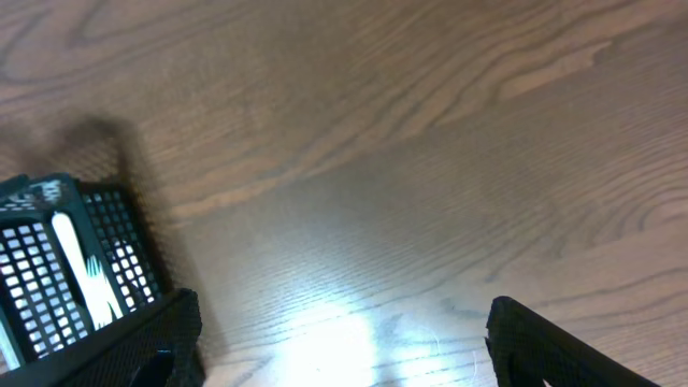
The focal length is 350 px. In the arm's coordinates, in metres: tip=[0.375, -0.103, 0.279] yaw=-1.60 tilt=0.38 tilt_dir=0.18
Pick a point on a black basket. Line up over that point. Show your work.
Black basket: at (46, 321)
Spot straight below the gripper: (363, 209)
Error right in the image ≈ -0.337 m
Error up in the image ≈ -0.124 m
Image right, in the arm's axes = (cos(yaw), sin(yaw)) = (cos(-1.60), sin(-1.60)) = (-0.029, -1.000)
Image up, in the arm's axes = (-sin(yaw), cos(yaw)) = (1.000, -0.029)
Move = error right * image right + error up * image up = -0.337 * (-0.029, -1.000) + (-0.124) * (1.000, -0.029) = (-0.114, 0.341) m
New position = tip + move = (0.375, -0.103) + (-0.114, 0.341) = (0.261, 0.238) m
Distance to move = sqrt((-0.114)^2 + 0.341^2) = 0.360 m
Lined up before moving (within 0.02 m)? 0.360 >= 0.02, so no
